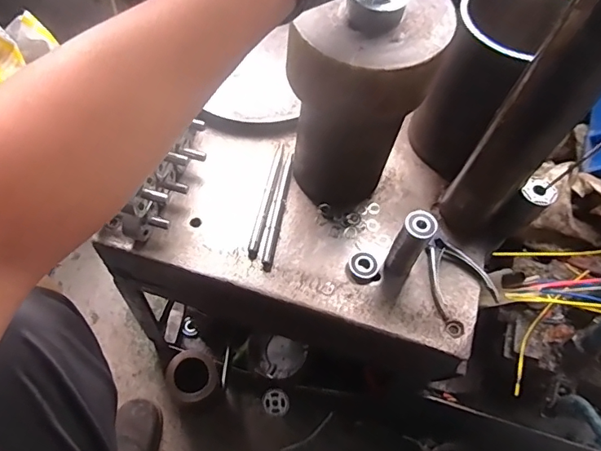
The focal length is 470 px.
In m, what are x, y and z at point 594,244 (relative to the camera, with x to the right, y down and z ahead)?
(0.412, 0.030, 0.718)

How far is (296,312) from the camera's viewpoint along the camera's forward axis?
2.988 ft

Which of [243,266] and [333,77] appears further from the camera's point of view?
[243,266]

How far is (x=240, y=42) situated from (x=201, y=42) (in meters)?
0.038

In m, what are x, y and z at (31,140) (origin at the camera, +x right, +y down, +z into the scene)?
(-0.138, -0.043, 0.231)

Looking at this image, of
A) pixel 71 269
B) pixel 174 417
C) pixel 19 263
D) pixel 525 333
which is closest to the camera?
pixel 19 263

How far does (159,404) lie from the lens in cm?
86.0

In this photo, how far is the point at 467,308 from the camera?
1.803ft

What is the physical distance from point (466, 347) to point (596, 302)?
0.624 feet

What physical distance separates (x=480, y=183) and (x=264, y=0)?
33.8 centimetres

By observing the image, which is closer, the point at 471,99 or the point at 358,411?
the point at 471,99

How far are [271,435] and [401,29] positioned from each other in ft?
2.329

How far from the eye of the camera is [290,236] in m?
0.573

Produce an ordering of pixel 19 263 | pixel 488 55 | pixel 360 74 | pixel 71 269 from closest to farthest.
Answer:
1. pixel 19 263
2. pixel 360 74
3. pixel 488 55
4. pixel 71 269

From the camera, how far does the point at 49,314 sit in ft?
1.495

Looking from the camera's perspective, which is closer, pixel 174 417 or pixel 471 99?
pixel 471 99

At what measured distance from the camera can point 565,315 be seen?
2.113 feet

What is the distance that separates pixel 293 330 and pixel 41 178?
0.724 meters

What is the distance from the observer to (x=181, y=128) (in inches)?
12.28

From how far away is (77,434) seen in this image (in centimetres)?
44.4

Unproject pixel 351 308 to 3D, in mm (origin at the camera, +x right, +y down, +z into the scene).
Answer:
(56, 95, 535)

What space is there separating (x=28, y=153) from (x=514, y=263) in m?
0.647

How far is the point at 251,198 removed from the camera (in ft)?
1.939
